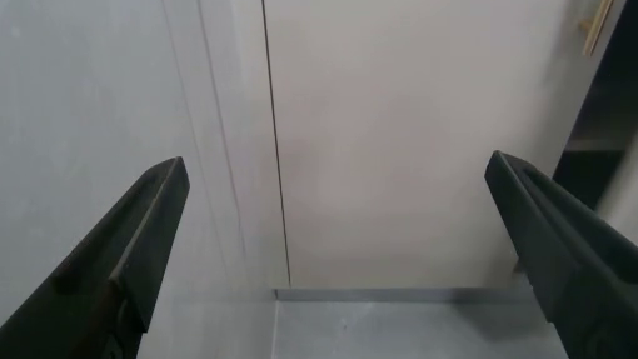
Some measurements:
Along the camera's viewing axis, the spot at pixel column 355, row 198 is 65 centimeters out.
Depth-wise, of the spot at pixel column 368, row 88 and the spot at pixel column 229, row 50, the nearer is the spot at pixel column 229, row 50.
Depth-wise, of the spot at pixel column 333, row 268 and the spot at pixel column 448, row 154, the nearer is the spot at pixel column 448, row 154.
